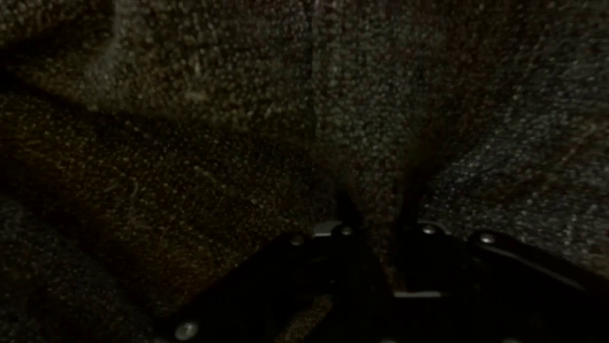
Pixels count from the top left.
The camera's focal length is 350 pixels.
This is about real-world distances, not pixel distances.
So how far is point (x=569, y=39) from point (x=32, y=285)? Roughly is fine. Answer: 23 cm
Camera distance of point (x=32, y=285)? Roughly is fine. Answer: 14 cm
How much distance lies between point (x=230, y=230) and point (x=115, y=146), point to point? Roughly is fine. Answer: 6 cm
